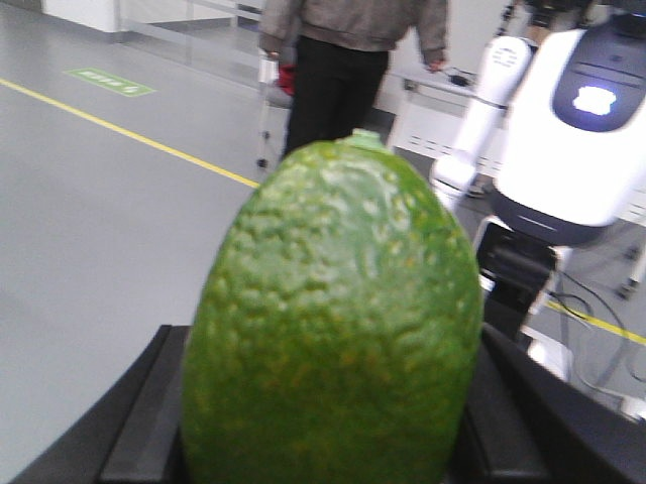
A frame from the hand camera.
Tell me the distance between the camera and pixel <41, 341>.
Options: 1686 mm | 245 mm | 886 mm | 466 mm
Answer: 1686 mm
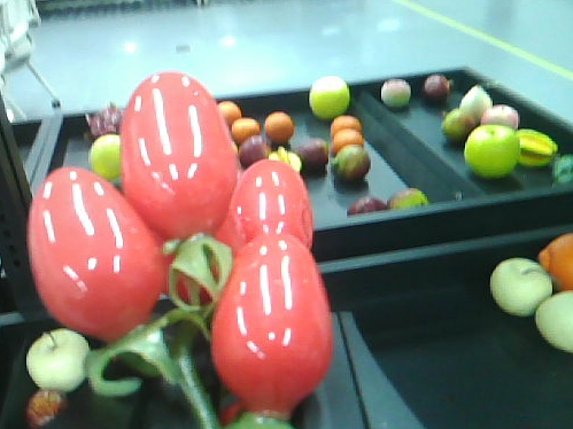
Tell me the distance between the camera and pixel <137, 424>.
Options: 87 mm | 170 mm | 44 mm | 23 mm
Answer: 87 mm
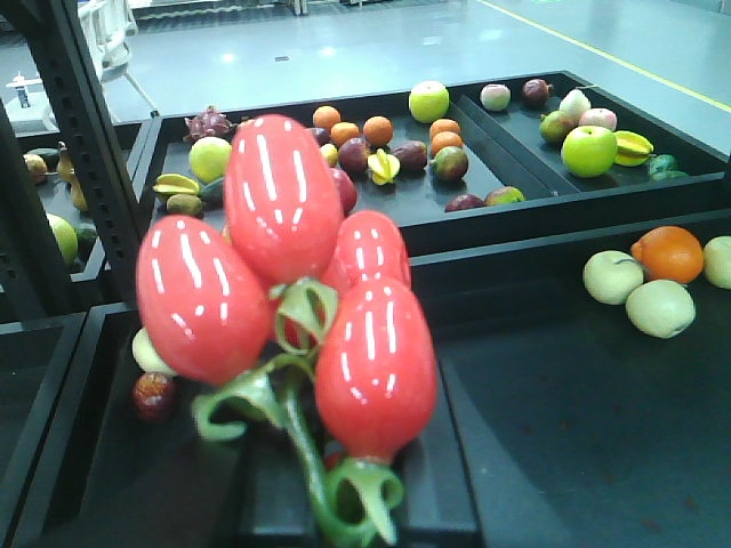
Tell me the distance between the camera and pixel <458, 489>.
Options: 84 mm | 225 mm | 137 mm | 369 mm
Answer: 84 mm
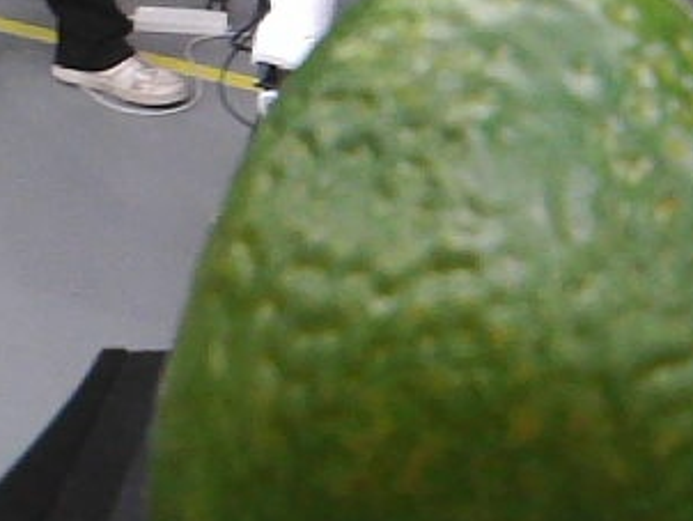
Tell me the distance between the camera and pixel <623, 226>.
Options: 217 mm | 82 mm | 134 mm
Answer: 82 mm
